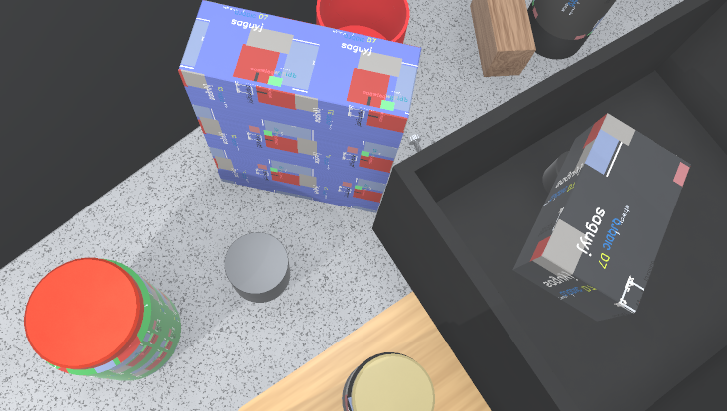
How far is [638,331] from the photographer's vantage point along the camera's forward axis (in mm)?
597

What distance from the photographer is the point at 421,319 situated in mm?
587

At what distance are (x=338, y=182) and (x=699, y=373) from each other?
391mm

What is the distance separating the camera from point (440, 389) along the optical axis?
56.7cm

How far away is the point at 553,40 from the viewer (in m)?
0.664

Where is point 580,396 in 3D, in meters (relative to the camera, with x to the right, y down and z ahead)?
(0.207, 0.182, 0.573)

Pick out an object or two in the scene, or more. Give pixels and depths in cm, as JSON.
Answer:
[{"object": "jar", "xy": [388, 396], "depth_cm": 45.7}, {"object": "block", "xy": [502, 26], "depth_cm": 63.7}, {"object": "box", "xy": [298, 103], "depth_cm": 42.2}]

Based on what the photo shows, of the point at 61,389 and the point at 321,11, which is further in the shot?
the point at 321,11

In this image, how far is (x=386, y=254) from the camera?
1.985 ft

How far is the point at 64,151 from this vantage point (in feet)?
2.383

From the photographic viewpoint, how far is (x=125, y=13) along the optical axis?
62.2cm

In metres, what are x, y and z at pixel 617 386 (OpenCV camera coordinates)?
(0.245, 0.175, 0.578)

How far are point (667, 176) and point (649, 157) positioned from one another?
0.024 metres

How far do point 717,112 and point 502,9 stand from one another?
0.262m

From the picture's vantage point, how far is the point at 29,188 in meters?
0.733

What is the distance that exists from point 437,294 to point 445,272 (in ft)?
0.188

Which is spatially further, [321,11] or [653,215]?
[321,11]
